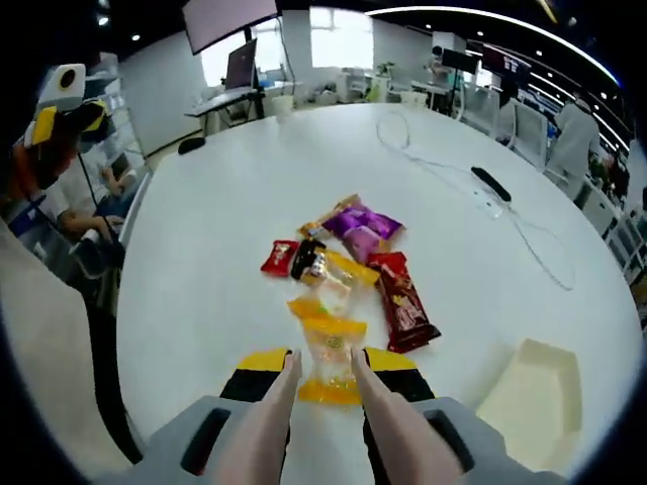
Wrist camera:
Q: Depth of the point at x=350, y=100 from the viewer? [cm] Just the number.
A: 375.7
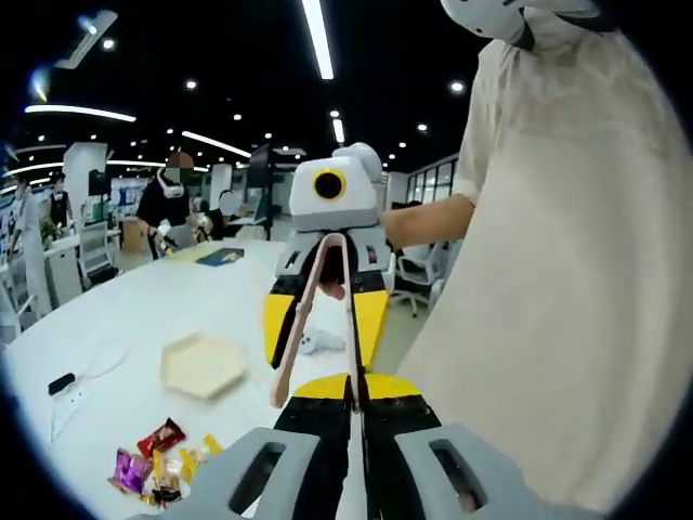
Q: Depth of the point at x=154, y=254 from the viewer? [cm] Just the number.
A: 110.1
